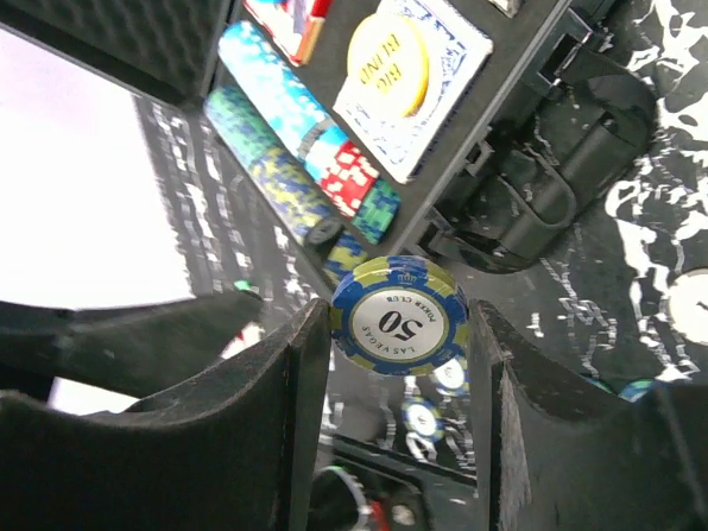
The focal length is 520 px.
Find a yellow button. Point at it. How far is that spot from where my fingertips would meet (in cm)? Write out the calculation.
Where the fingertips would meet: pixel (398, 312), depth ≈ 14.9 cm
Yellow button: pixel (389, 50), depth ≈ 24.7 cm
Forward = object depth - fingertip depth = 24.7 - 14.9 = 9.8 cm
Right of the fingertips ≈ -1.0 cm
Down from the fingertips ≈ -11.4 cm
Total distance = sqrt(forward^2 + right^2 + down^2) = sqrt(9.8^2 + (-1.0)^2 + (-11.4)^2) = 15.1 cm
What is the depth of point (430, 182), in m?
0.282
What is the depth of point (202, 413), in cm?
6.7
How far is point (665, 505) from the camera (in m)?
0.039
